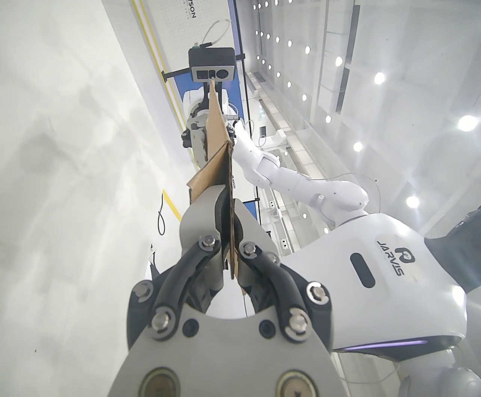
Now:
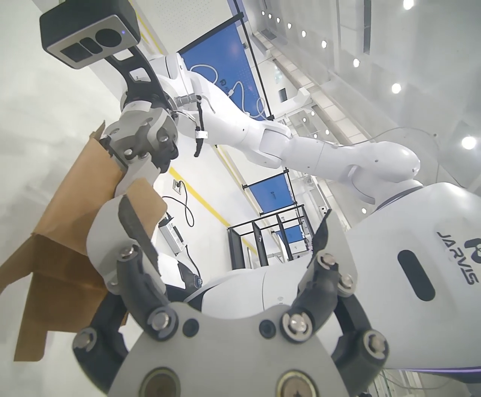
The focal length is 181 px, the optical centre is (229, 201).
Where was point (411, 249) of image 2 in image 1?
[359, 252]
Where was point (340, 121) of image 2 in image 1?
[308, 165]
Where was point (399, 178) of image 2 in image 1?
[351, 208]
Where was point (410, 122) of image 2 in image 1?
[364, 176]
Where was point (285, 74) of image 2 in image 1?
[268, 114]
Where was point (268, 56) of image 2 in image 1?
[255, 96]
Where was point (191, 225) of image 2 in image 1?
[162, 233]
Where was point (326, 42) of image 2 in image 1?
[306, 96]
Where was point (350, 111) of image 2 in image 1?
[317, 157]
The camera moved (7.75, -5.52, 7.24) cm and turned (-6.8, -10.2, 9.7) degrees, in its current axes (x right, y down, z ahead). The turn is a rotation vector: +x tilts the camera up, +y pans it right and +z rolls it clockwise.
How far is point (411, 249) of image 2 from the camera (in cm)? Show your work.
Match in image 1: (359, 252)
Lens distortion: too large to triangulate
Estimated depth: about 24.0 cm
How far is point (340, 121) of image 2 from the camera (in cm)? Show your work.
Match in image 1: (308, 165)
Lens distortion: small
Corrected for the turn = (308, 165) rotated by (6.8, 10.2, -9.7) degrees = (343, 119)
Parallax in x = 343 - 340 = 3 px, too small to triangulate
Estimated depth: about 461.6 cm
